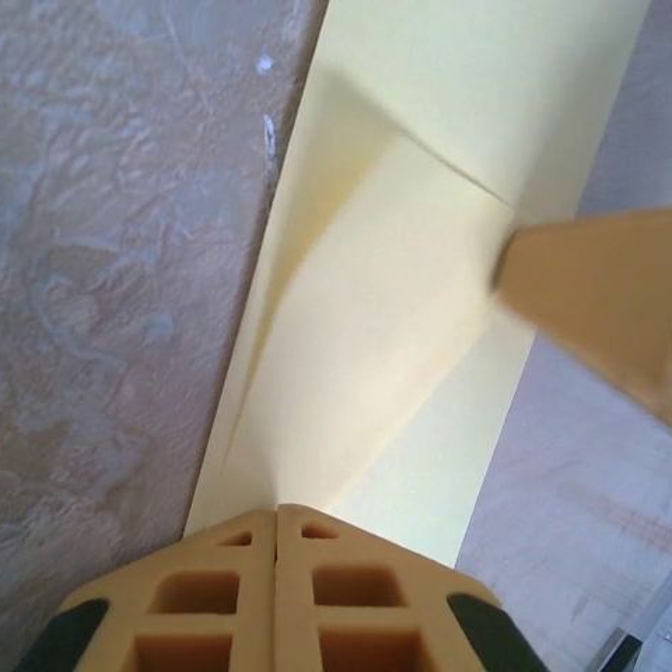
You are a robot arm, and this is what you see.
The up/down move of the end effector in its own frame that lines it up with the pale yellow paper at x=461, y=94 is 3 in up.
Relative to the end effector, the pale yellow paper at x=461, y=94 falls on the right.
